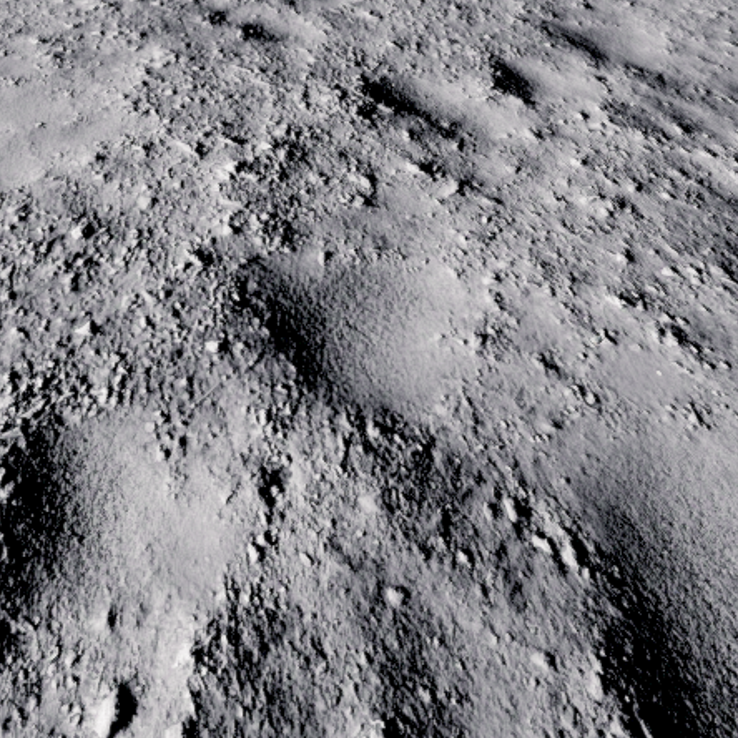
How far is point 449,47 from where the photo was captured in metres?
4.17

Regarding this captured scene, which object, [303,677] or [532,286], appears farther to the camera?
[532,286]

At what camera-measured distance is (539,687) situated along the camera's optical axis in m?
1.53

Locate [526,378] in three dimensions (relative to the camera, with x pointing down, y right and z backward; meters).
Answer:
(0.03, 0.62, -2.19)

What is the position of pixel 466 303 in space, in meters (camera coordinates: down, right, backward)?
(-0.30, 0.43, -2.41)

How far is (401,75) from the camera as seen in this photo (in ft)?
12.4

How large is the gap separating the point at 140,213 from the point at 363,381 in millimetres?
1428

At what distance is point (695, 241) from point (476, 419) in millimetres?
1836

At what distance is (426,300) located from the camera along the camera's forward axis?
239cm

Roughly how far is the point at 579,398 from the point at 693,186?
2.02m

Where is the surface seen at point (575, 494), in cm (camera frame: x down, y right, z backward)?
(42, 70, -190)

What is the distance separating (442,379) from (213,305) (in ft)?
3.29

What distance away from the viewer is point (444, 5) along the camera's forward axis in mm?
4706

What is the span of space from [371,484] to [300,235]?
52.2 inches

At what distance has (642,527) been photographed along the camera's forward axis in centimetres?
186

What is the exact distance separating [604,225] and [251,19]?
10.7 ft

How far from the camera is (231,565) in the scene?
5.23 feet

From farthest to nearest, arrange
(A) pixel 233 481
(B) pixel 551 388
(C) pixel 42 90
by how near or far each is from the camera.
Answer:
1. (C) pixel 42 90
2. (B) pixel 551 388
3. (A) pixel 233 481

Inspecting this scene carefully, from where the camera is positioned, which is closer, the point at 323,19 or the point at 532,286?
the point at 532,286

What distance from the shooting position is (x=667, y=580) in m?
1.76

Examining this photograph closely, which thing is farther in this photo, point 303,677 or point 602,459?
point 602,459

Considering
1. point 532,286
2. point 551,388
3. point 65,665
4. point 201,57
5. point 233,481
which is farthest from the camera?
point 201,57

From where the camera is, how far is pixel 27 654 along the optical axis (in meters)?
1.39
